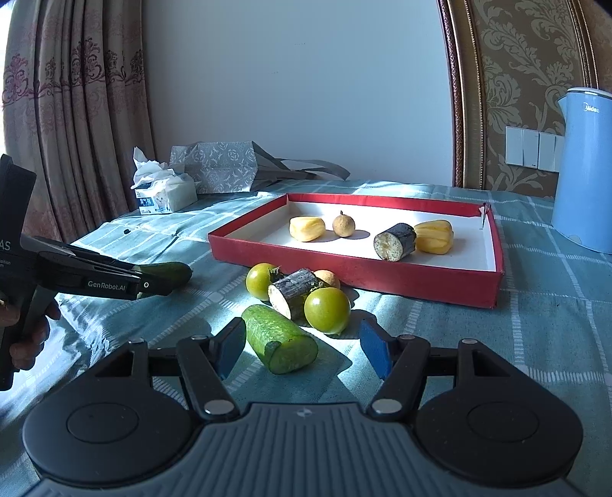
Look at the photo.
Is the point at column 105, row 425 at less than 8 cm from the camera?
Yes
Which is farther out, the small round brown fruit seen at column 328, row 278 or the point at column 207, row 281? Use a full sentence.
Comparing the small round brown fruit seen at column 328, row 278 with the point at column 207, row 281, the object at greater depth is the point at column 207, row 281.
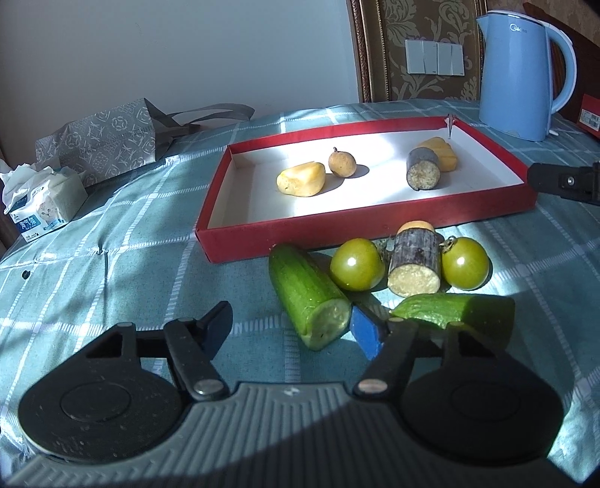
Is the point at column 267, row 378 at less than 6 cm from the camera?
No
Which is farther out, the small round brown fruit seen at column 341, row 162 or the point at column 444, row 224? Use a full sentence.
Comparing the small round brown fruit seen at column 341, row 162 with the point at column 444, row 224, the object at greater depth is the small round brown fruit seen at column 341, row 162.
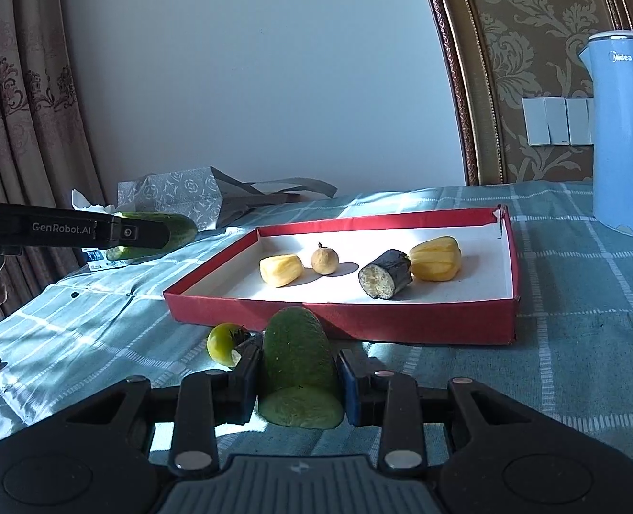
Is the checked cloth seen at column 589, row 333 at less than 47 cm from the camera?
Yes
Which is farther out, the point at column 52, row 357 or the point at column 591, row 160? Use a full sentence.
Comparing the point at column 52, row 357 with the point at column 591, row 160, the object at greater depth is the point at column 591, row 160.
